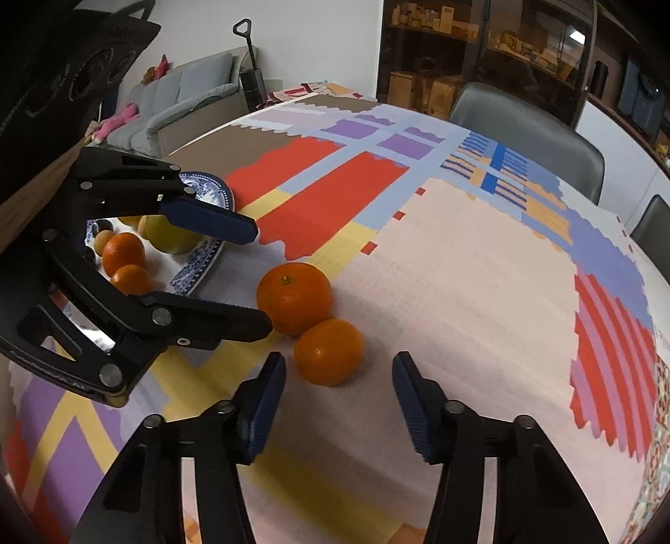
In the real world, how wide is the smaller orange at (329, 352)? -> approximately 3.4 centimetres
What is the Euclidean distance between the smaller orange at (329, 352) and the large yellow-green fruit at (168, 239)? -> approximately 13.6 centimetres
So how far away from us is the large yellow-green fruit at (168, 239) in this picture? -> approximately 15.0 centimetres
